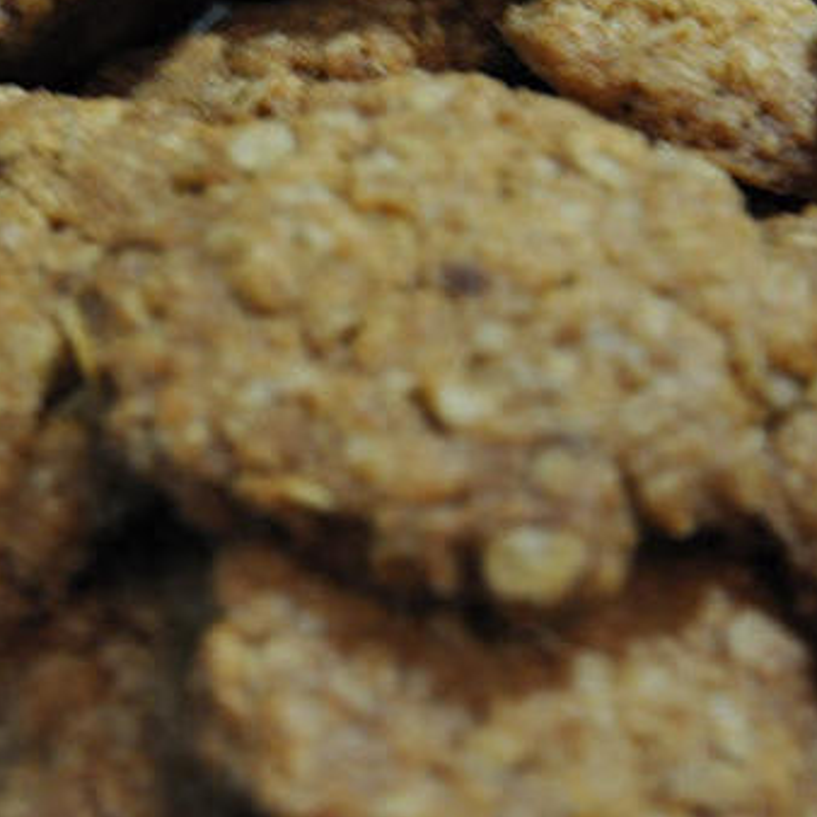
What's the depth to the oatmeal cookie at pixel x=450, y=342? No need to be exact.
~32 centimeters.

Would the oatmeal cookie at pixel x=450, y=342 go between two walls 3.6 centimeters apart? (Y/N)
N.

